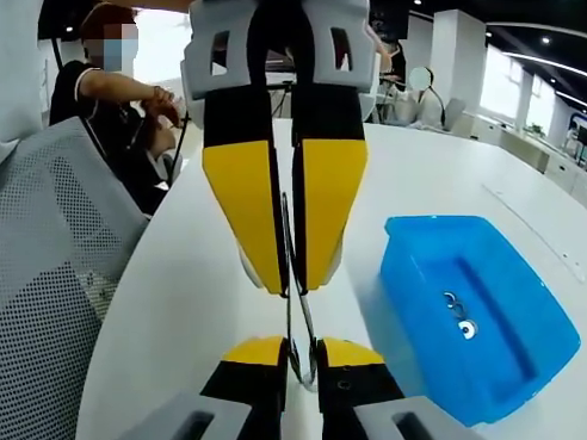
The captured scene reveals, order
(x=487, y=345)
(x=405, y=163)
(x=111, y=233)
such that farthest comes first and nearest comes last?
(x=405, y=163)
(x=111, y=233)
(x=487, y=345)

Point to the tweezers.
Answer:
(308,317)

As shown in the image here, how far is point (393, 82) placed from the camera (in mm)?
1835

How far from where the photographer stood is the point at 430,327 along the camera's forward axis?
0.13m

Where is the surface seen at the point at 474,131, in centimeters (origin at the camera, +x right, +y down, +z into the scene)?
(263.0, -132.1, 284.6)

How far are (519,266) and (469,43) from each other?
4.53 meters

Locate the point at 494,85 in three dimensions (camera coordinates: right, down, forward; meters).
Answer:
(3.730, -2.584, 3.096)

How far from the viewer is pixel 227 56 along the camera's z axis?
0.08 m

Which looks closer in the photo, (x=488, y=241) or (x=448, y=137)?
(x=488, y=241)

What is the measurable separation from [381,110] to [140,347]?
8.469 ft

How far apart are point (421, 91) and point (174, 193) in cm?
242.2

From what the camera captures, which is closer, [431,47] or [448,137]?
[448,137]

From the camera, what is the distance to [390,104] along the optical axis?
2157 millimetres

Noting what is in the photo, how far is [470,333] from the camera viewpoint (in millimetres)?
147

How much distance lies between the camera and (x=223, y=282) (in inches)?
7.92

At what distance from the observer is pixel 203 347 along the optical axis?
149 millimetres

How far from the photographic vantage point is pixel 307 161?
73 mm
